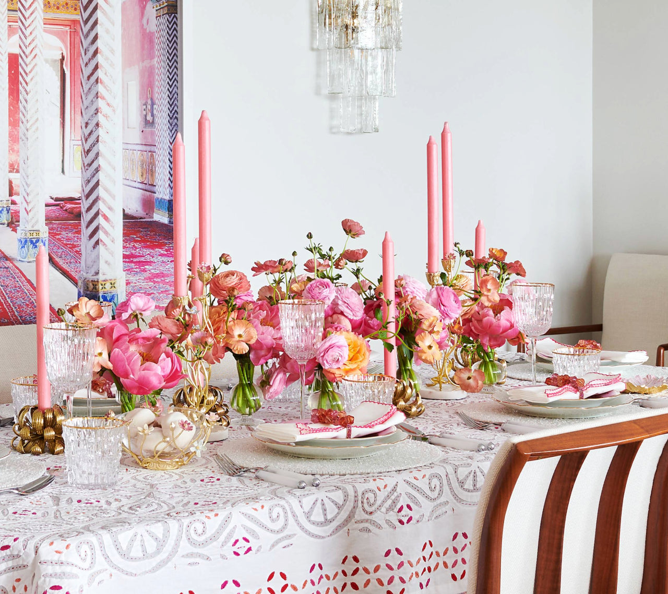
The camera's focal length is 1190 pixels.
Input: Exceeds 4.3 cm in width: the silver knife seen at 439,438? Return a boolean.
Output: false
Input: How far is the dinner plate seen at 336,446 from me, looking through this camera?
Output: 202 cm
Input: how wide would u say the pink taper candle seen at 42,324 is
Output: 2 cm
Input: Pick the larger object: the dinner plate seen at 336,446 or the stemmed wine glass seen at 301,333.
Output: the dinner plate
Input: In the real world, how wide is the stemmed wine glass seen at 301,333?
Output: 7 cm
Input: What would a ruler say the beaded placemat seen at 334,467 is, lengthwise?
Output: 37 cm
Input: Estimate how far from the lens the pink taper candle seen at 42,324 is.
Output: 206 cm
